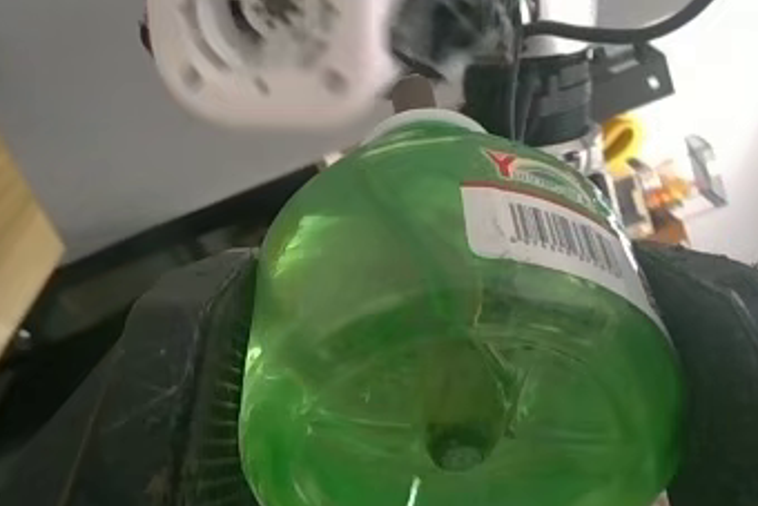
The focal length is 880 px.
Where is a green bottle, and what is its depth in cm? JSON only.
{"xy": [460, 406], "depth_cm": 8.4}
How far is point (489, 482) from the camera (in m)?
0.088
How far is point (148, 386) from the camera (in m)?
0.071
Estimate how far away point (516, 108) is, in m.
0.305
